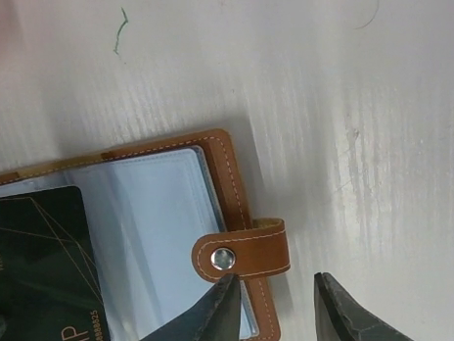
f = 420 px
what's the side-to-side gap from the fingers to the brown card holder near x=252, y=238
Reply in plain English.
I'd say 0.4 inches left.
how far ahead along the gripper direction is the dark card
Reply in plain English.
Around 0.7 inches to go.
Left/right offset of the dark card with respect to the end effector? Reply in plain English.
4.2 inches left or so.
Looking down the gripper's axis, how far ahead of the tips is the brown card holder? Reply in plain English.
Approximately 0.9 inches.
